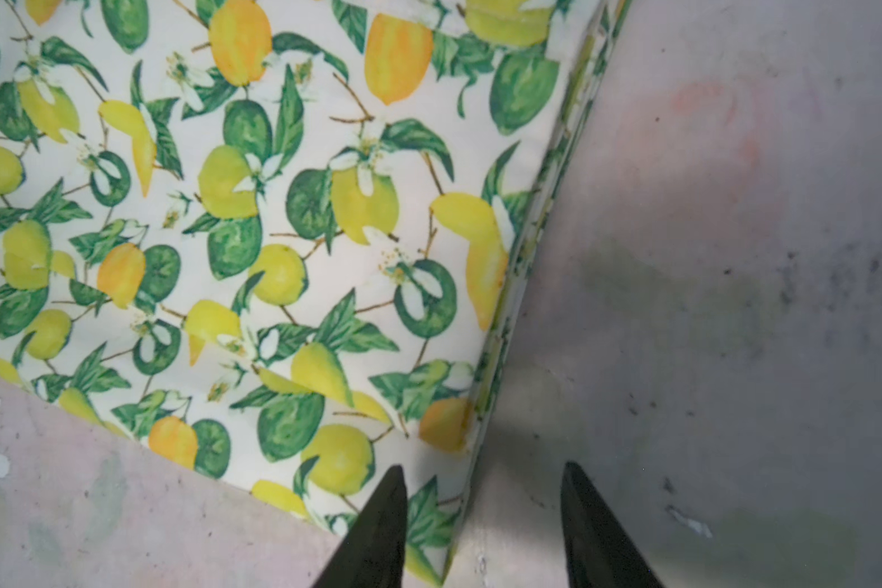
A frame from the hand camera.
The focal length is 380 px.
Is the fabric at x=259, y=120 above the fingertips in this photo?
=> yes
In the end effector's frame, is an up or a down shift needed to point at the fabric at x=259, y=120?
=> up
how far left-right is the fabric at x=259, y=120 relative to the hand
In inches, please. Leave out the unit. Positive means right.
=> -2.7
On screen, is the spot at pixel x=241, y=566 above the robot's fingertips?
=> no
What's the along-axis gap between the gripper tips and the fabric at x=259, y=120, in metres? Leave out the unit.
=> 0.061
